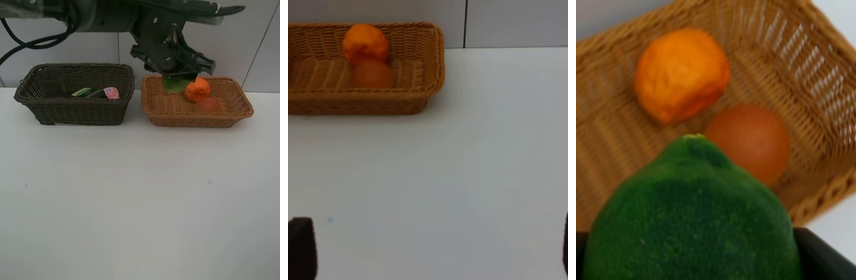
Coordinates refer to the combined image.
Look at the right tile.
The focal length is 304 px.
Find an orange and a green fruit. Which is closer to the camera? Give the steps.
Orange: at (682, 73), depth ~ 24.7 cm
Green fruit: at (691, 228), depth ~ 7.3 cm
Comparison: 7.3 < 24.7
Closer to the camera: green fruit
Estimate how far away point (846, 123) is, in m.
0.276
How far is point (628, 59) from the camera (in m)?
0.282
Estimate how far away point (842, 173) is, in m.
0.227
